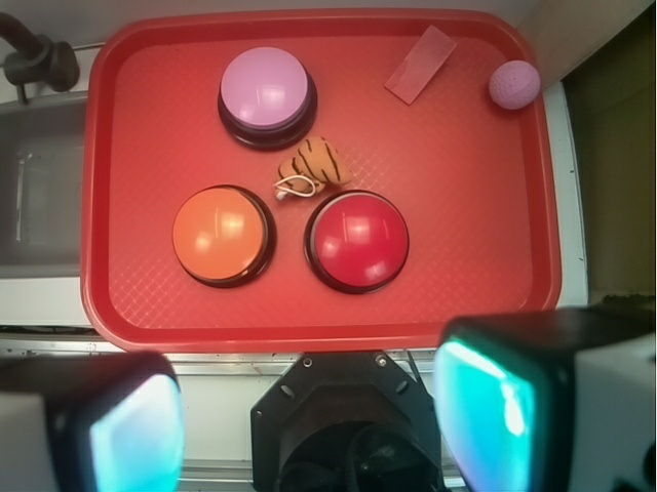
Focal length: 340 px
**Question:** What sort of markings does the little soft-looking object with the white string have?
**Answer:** Dark stripes

**Question:** What's the grasp width for the red button at pixel 358,238? Reply in plain English.
**Answer:** The red button at pixel 358,238 measures 8.4 cm across.

**Question:** How about the dimpled ball at pixel 512,83, does it exceed 3 cm across? Write 1 for yes and 0 for no.
**Answer:** 1

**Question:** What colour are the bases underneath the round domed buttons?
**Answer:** The bases under the buttons are black.

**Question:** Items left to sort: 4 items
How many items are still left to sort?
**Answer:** There are 4 items left to sort.

**Question:** What width must the gripper clear to close on the glossy orange domed button at pixel 220,234? Reply in plain English.
**Answer:** Width-wise, the glossy orange domed button at pixel 220,234 comes in at 7.9 cm.

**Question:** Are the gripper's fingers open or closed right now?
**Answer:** The gripper is open, with its fingers spread wide apart.

